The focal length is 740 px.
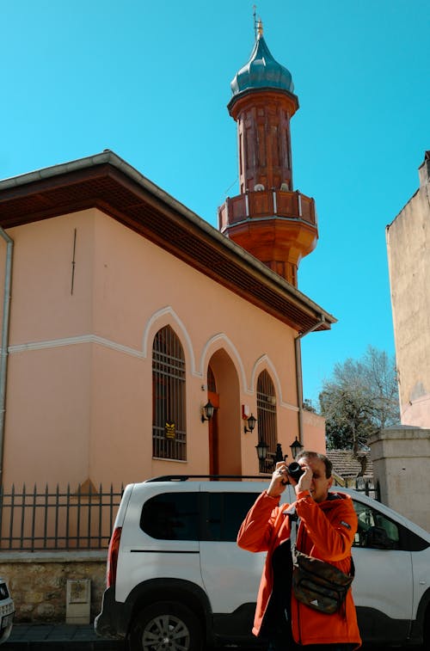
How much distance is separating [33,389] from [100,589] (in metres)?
3.34

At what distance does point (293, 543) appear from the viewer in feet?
11.5

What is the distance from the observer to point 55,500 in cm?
1056

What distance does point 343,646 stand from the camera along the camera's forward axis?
11.0 feet

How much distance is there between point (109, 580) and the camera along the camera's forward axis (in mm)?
6531

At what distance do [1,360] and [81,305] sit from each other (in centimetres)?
157

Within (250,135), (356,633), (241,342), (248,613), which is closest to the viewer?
(356,633)

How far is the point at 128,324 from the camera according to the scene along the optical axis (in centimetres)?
1179

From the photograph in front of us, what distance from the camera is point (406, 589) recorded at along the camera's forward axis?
6676mm

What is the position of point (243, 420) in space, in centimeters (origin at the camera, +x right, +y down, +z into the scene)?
(60, 198, 1545)

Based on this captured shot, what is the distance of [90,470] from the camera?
10375mm

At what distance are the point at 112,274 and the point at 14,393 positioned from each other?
2.35 meters

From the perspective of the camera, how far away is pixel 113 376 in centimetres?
1122

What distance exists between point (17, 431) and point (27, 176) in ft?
12.3

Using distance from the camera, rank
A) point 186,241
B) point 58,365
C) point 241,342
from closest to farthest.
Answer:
point 58,365, point 186,241, point 241,342

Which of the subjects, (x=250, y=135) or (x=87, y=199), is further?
(x=250, y=135)

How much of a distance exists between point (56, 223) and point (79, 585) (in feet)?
18.2

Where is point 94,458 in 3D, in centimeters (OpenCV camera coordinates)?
(-172, 189, 1049)

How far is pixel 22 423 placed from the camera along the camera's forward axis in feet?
36.1

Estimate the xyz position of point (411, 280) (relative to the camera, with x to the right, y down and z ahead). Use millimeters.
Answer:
(4300, -979, 16172)

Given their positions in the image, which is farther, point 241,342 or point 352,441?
point 352,441

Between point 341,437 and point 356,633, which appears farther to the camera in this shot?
point 341,437

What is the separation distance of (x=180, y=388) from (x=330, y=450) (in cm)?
2693
